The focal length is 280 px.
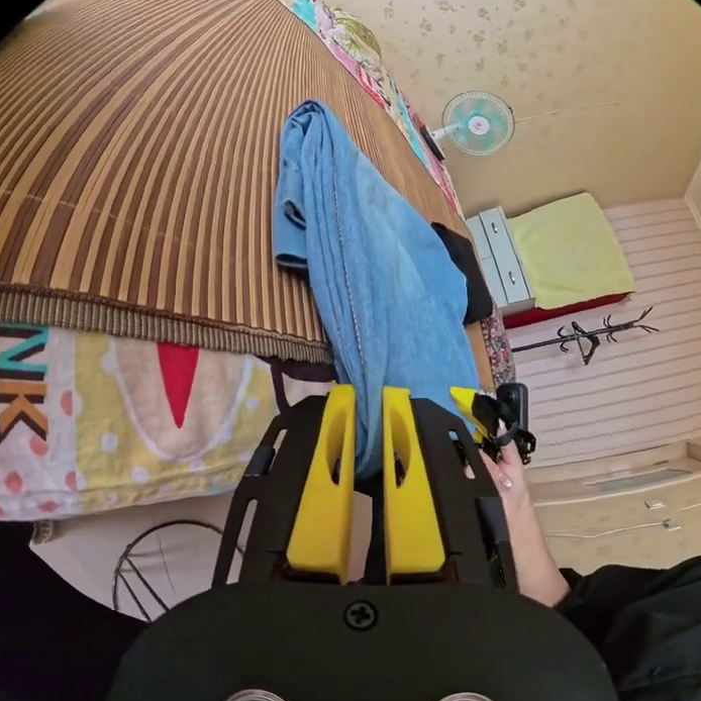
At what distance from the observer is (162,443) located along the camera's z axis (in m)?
0.113

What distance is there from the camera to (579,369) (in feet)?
6.379

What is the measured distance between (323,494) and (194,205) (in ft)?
0.552

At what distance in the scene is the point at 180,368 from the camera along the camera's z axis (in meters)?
0.123

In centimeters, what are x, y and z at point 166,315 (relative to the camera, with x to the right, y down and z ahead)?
(-8.6, -1.9, 11.9)

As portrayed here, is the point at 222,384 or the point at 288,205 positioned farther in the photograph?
the point at 288,205

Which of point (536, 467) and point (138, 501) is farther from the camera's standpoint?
point (536, 467)

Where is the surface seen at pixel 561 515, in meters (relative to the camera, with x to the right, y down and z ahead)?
(1.156, 0.866, 1.102)

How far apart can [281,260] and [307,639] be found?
198 millimetres

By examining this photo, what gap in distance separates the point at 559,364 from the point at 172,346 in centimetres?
270.4

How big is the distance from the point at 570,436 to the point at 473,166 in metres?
2.337

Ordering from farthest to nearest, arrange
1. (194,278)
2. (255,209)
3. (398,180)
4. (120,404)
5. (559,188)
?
(559,188), (398,180), (255,209), (194,278), (120,404)

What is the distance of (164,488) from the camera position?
115 millimetres

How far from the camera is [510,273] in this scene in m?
1.977

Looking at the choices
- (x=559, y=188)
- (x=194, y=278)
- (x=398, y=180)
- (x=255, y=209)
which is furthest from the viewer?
(x=559, y=188)

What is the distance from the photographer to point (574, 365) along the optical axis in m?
1.974

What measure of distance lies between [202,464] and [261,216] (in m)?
0.168

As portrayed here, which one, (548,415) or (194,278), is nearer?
(194,278)

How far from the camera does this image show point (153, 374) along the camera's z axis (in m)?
0.112

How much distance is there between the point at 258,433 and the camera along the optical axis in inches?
6.20

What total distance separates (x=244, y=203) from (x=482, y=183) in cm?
232.2

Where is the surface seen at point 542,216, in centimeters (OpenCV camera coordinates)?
(158.9, -120.9, 196.1)

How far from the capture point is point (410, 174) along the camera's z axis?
0.706 meters
